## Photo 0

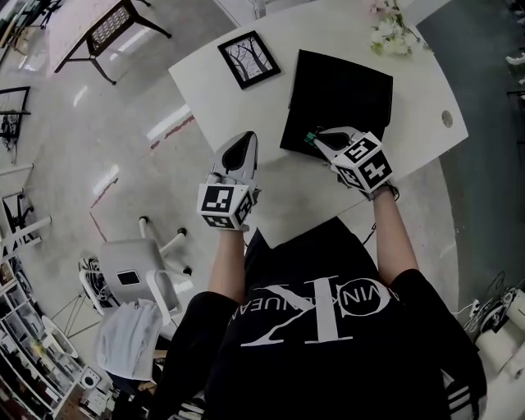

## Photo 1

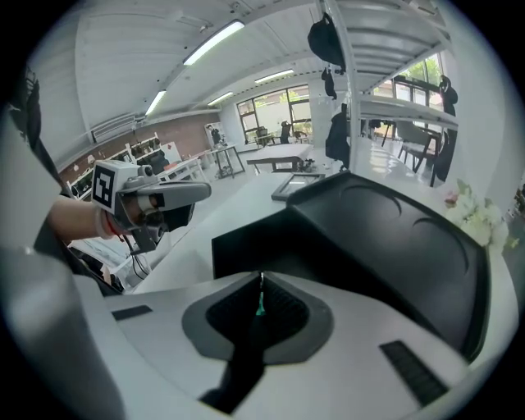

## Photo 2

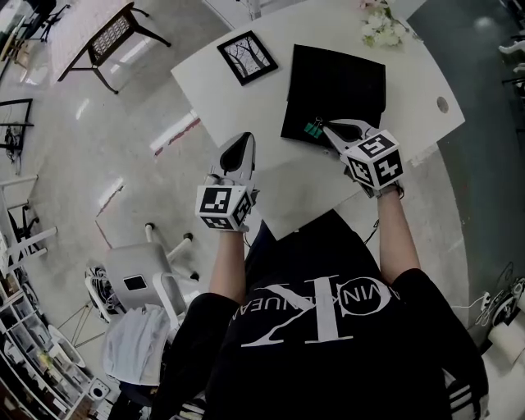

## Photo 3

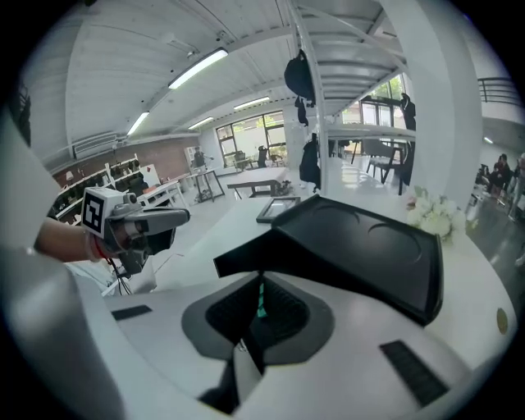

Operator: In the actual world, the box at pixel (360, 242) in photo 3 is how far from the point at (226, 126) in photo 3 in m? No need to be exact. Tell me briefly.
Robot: Around 6.12 metres.
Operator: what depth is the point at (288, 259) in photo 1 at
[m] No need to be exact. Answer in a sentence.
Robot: It's 0.18 metres away.
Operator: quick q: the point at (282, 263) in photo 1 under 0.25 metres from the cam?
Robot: yes
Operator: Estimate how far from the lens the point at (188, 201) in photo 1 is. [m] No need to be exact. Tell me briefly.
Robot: 0.17 metres or so.
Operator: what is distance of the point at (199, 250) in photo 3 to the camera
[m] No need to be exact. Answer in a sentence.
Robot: It's about 0.29 metres away.
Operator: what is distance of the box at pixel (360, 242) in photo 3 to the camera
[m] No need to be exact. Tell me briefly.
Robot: About 0.14 metres from the camera.
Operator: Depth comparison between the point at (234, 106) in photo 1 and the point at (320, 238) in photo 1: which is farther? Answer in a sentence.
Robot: The point at (234, 106) in photo 1 is further.
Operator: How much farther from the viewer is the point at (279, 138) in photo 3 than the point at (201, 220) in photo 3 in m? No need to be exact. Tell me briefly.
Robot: 2.50 metres, approximately.
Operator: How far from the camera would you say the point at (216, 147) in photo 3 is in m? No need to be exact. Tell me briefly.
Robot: Roughly 4.97 metres.
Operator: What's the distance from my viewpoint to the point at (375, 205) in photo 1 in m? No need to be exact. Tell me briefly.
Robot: Estimated at 0.13 metres.
